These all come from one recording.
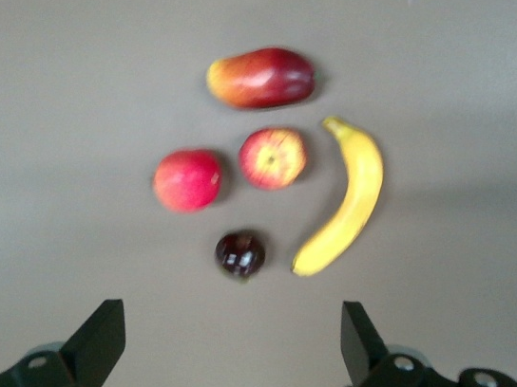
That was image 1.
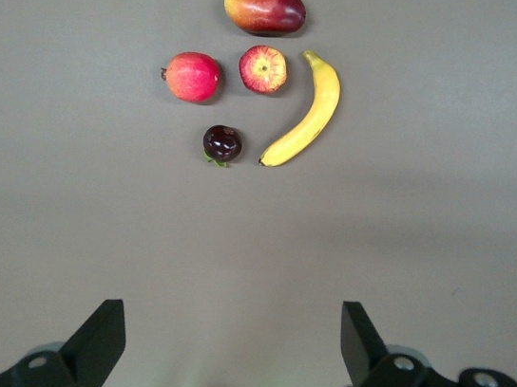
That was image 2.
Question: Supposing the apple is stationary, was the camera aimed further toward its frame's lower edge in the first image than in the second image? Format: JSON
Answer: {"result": "no"}

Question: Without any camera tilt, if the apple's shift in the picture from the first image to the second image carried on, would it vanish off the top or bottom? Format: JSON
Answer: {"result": "top"}

